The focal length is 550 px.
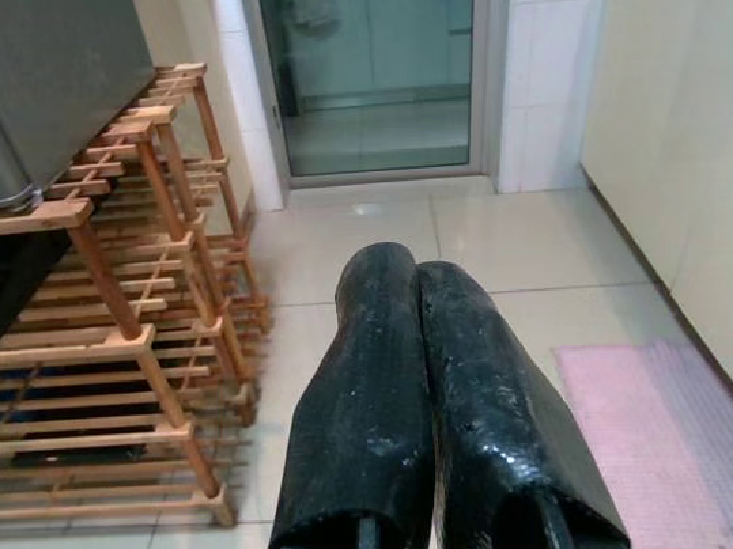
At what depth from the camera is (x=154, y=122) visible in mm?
721

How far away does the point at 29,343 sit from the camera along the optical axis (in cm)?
64.6

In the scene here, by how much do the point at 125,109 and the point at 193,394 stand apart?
0.403 m

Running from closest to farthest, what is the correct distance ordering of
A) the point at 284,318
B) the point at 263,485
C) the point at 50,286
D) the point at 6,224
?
the point at 6,224 < the point at 50,286 < the point at 263,485 < the point at 284,318

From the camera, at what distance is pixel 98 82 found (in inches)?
26.44

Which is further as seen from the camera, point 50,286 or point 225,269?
point 225,269

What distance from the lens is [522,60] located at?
50.25 inches

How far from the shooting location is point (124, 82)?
0.739 metres

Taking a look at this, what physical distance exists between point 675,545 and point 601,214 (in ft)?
2.594

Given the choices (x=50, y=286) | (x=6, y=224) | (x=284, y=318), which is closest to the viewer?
(x=6, y=224)

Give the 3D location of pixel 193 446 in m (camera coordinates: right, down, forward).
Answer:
(-0.232, 0.230, 0.758)

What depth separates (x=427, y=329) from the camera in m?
0.074

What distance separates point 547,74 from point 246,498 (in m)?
1.102

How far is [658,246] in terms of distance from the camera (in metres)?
1.043

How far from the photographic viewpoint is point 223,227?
3.665 feet

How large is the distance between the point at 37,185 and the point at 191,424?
0.357 metres

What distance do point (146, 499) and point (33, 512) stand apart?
0.157 m

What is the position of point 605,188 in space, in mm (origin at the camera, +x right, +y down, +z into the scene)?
(538, -195, 1246)

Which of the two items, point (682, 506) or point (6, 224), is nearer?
point (6, 224)

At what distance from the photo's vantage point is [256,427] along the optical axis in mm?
1007

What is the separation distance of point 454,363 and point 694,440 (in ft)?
3.257

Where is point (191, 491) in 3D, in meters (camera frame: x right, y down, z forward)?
(-0.276, 0.340, 0.889)
